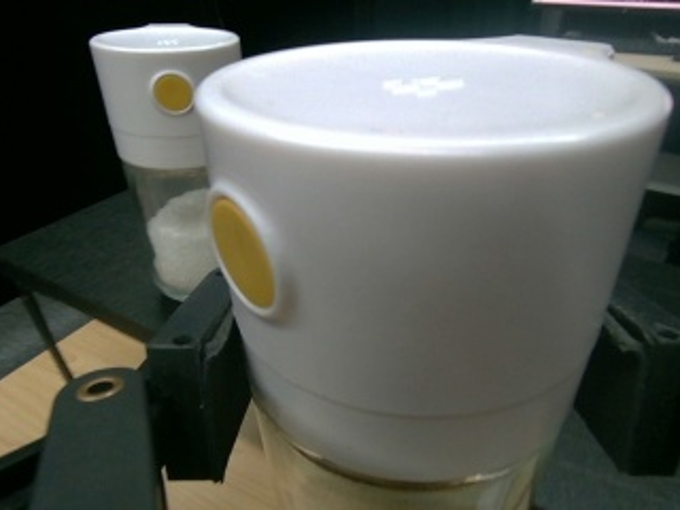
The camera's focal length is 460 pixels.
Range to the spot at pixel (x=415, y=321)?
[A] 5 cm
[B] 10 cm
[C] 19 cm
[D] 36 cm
[A]
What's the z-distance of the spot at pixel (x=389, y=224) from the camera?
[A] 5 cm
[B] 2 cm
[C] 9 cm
[A]
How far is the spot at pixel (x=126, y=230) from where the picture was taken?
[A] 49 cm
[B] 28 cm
[B]
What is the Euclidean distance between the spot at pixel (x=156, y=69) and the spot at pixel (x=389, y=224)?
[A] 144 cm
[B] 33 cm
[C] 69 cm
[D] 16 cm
[D]
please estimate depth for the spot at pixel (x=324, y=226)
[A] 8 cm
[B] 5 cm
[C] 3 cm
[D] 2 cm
[B]
